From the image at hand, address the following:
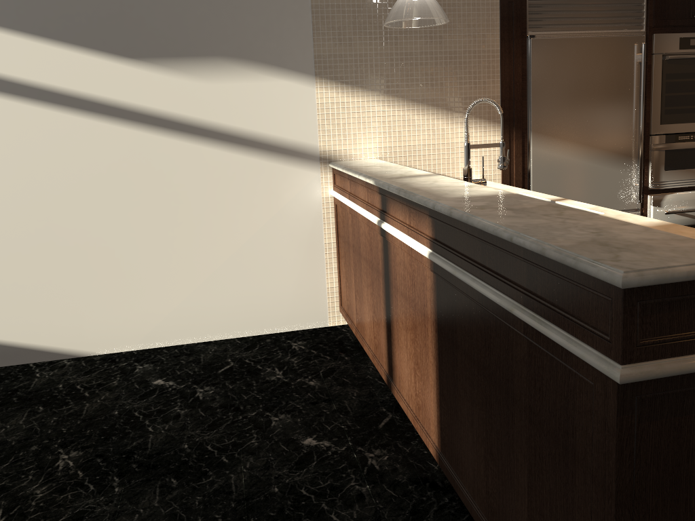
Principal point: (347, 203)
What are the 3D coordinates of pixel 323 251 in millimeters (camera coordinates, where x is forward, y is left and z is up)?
(3907, 157, -309)

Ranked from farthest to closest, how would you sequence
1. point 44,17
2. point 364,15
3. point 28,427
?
point 364,15 > point 44,17 > point 28,427

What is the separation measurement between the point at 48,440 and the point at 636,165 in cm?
402

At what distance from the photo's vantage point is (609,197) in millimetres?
4301

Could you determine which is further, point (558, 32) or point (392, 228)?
point (558, 32)

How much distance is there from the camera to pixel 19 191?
3.47 m

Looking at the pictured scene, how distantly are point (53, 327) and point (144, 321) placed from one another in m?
0.52

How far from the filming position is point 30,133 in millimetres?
3439

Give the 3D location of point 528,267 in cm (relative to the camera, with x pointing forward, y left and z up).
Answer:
(146, -44, -16)

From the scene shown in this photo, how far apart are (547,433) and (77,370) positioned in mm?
2911

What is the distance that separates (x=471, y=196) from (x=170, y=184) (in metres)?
2.17

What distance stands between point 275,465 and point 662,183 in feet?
11.3

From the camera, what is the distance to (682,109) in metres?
4.32

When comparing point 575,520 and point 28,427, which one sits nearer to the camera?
point 575,520

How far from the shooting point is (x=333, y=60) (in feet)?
12.3

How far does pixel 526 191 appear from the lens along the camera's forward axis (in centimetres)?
339

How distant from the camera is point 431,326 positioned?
220cm

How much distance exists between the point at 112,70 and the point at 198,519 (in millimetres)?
2478

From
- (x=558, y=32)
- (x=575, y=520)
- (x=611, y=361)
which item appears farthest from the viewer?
(x=558, y=32)

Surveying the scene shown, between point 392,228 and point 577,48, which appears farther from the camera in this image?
point 577,48

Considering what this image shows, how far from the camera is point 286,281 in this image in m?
3.88

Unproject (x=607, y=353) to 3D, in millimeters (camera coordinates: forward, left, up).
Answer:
(1162, -505, -289)

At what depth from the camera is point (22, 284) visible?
354 cm
